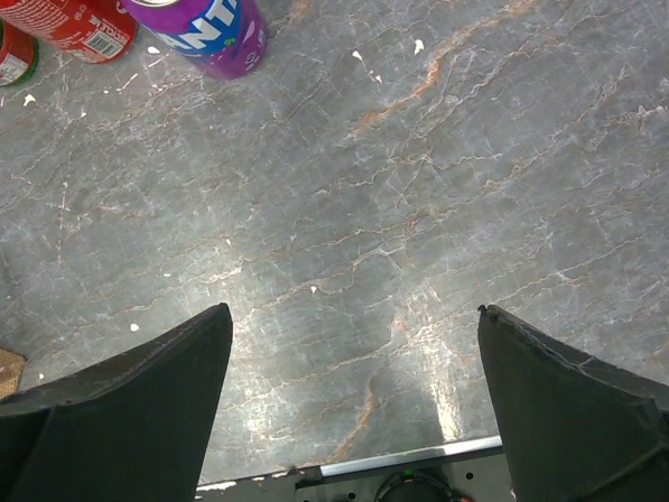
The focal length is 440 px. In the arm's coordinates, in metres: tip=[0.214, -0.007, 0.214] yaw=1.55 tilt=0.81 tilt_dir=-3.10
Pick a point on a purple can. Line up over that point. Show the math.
Purple can: at (202, 34)
Spot straight below the gripper: (370, 270)
Error right in the image: about -0.097 m
Error up in the image: about 0.147 m
Image right, in the arm's axes = (cos(yaw), sin(yaw)) = (cos(1.55), sin(1.55)) = (0.021, 1.000)
Image up, in the arm's axes = (-sin(yaw), cos(yaw)) = (-1.000, 0.021)
Move = error right * image right + error up * image up = -0.097 * (0.021, 1.000) + 0.147 * (-1.000, 0.021) = (-0.149, -0.094) m
Target = tip + move = (0.214, -0.007) + (-0.149, -0.094) = (0.065, -0.101) m
Distance to move = sqrt((-0.149)^2 + (-0.094)^2) = 0.176 m
Lined up already (within 0.02 m)? 0.176 >= 0.02, so no
